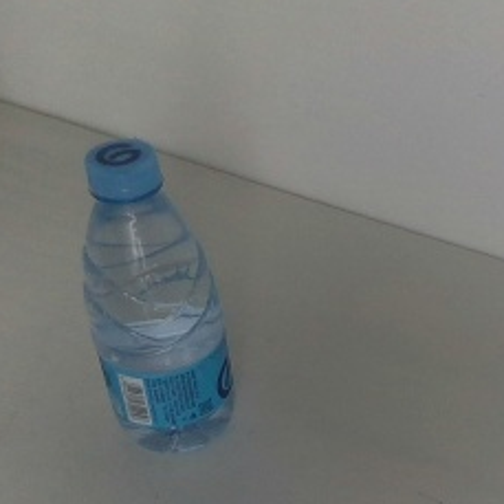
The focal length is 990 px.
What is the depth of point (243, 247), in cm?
69.2
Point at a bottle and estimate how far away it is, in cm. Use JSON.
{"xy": [148, 278], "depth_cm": 46.2}
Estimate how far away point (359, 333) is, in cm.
61.9
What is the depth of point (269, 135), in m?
0.689
